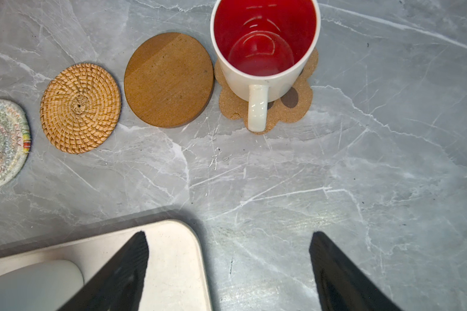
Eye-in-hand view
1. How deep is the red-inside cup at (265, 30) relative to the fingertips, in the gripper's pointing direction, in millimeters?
180 mm.
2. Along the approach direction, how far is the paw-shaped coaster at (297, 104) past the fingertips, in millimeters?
150 mm.
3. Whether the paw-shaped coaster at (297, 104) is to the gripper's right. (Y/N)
Y.
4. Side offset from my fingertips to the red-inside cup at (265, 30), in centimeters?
Right: 3.9 cm.
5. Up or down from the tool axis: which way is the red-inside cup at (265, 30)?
Up.
